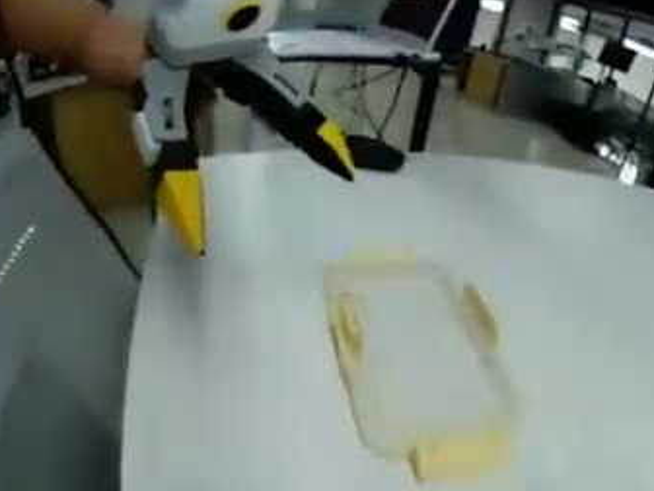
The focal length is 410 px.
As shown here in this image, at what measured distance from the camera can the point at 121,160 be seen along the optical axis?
5.950ft

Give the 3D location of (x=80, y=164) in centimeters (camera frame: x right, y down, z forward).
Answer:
(-120.8, -45.2, 174.4)

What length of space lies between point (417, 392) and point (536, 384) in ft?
0.30

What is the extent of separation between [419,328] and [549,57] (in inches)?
203.90

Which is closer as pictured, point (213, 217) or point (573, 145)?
point (213, 217)

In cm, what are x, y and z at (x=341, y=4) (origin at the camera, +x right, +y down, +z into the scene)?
(4.7, -261.4, 390.5)

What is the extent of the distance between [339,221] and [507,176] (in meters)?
0.34

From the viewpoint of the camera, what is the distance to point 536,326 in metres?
0.31

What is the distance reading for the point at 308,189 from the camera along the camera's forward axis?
47.8cm

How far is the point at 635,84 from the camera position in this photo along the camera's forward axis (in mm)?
3495

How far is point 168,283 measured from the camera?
0.32 m

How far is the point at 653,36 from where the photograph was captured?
3.17 metres

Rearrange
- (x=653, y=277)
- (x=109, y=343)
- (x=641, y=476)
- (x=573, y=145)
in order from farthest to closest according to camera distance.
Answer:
(x=573, y=145)
(x=653, y=277)
(x=109, y=343)
(x=641, y=476)

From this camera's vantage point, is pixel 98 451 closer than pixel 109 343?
Yes

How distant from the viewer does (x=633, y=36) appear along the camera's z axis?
3371 mm

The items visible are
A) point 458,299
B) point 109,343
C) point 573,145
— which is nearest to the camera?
point 109,343

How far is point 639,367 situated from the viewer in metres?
0.27

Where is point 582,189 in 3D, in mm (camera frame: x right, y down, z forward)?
(447, -120, 634)

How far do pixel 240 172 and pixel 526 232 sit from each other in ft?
1.17

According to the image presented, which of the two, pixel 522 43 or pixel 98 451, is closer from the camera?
pixel 98 451

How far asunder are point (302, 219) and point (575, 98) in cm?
470.1

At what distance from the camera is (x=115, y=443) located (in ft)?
0.70

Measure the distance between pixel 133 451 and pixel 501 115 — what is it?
184.71 inches
